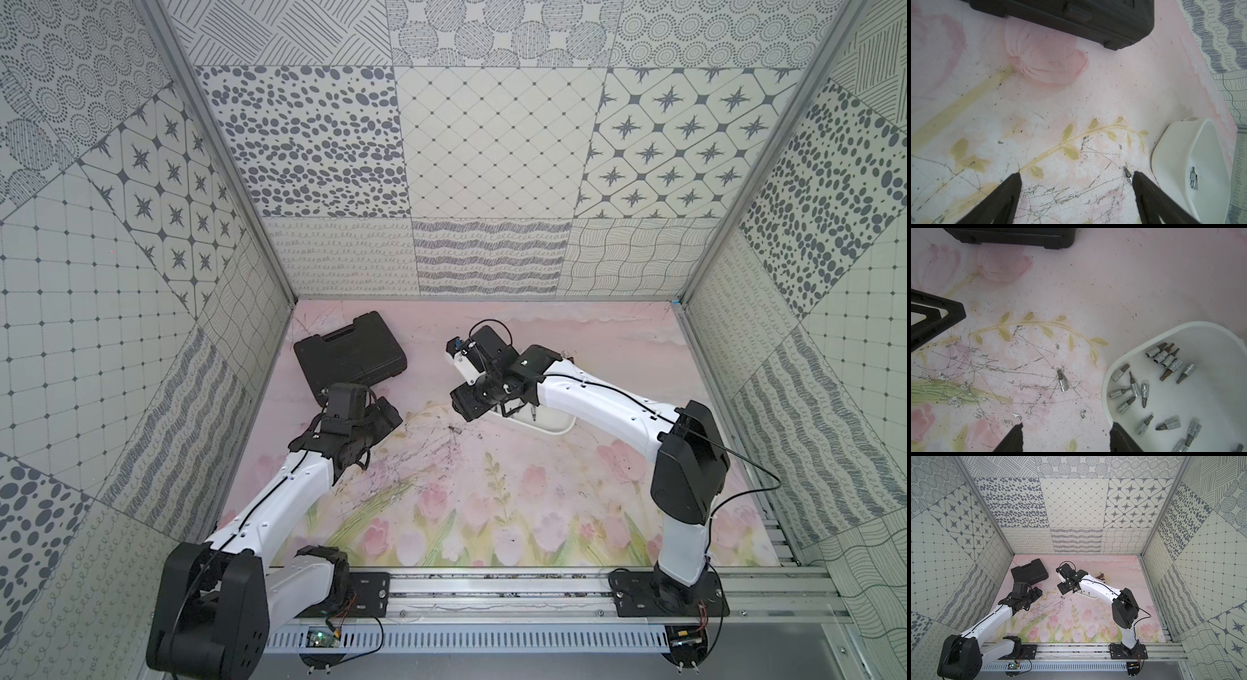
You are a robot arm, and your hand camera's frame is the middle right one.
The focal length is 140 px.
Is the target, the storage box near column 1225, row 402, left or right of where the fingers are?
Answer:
Right.
